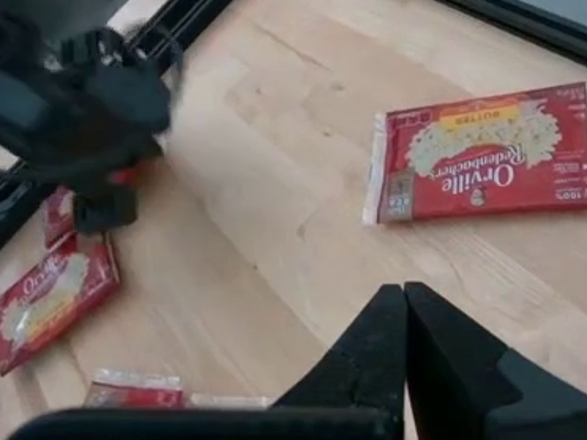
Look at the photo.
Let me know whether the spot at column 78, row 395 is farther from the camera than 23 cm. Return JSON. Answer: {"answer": true}
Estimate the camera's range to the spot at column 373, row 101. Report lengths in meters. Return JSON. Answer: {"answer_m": 0.462}
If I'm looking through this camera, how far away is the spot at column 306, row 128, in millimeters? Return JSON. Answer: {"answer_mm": 487}
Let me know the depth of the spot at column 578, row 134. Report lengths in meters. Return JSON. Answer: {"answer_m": 0.341}
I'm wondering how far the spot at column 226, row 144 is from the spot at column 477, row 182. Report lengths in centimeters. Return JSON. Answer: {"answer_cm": 26.7}
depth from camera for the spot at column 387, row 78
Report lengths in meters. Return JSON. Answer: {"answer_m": 0.464}
